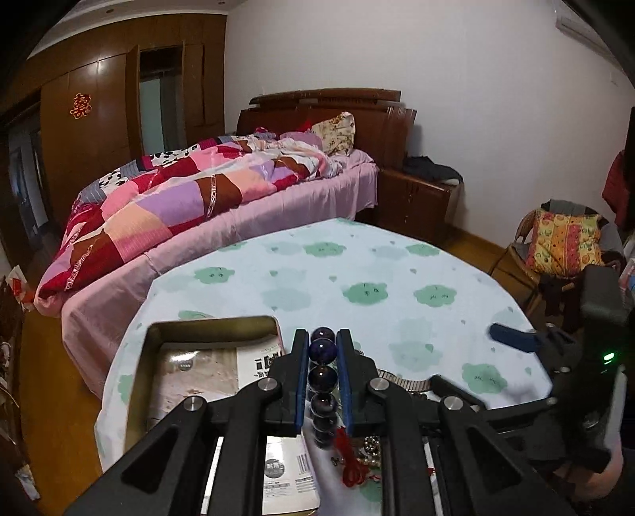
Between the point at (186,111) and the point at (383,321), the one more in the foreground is the point at (383,321).
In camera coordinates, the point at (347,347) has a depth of 103 millimeters.
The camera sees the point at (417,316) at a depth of 306 millimeters.
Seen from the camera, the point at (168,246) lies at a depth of 715 millimeters.
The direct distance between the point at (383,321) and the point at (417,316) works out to 50 millimeters.
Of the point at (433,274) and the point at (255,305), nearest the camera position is the point at (255,305).
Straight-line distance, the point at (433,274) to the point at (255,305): 281 millimeters.
